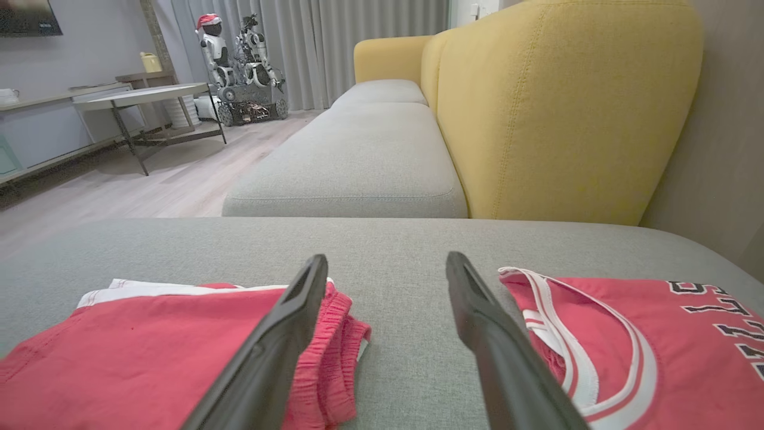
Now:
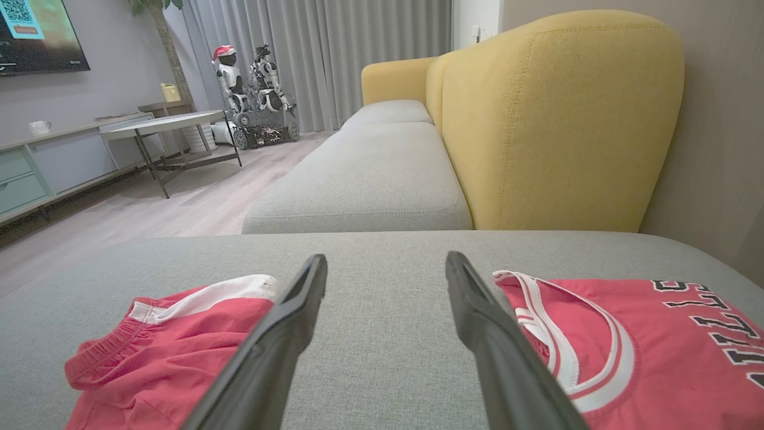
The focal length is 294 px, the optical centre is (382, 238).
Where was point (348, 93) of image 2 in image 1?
[339, 70]
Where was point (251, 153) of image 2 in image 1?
[236, 130]
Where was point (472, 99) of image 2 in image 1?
[473, 78]
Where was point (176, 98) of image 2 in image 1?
[157, 68]
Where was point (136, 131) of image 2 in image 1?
[112, 103]
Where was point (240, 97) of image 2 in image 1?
[225, 69]
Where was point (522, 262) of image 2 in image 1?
[526, 256]
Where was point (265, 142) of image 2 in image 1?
[251, 119]
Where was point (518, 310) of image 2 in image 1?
[526, 313]
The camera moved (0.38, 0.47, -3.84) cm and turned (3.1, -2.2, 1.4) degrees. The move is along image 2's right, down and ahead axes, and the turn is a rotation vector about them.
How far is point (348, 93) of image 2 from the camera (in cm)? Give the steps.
In image 1: (339, 70)
Lens distortion: small
Without the rotation = (339, 70) rotated by (-3.1, 2.2, -1.4) degrees = (348, 92)
Parallax in y = 92 − 93 = -1 px, too small to triangulate
Estimated depth ≈ 355.5 cm
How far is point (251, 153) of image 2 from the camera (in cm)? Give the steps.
In image 1: (236, 130)
Lens distortion: small
Without the rotation = (236, 130) rotated by (-3.1, 2.2, -1.4) degrees = (250, 153)
Parallax in x = 250 − 251 = -1 px, too small to triangulate
Estimated depth ≈ 295.8 cm
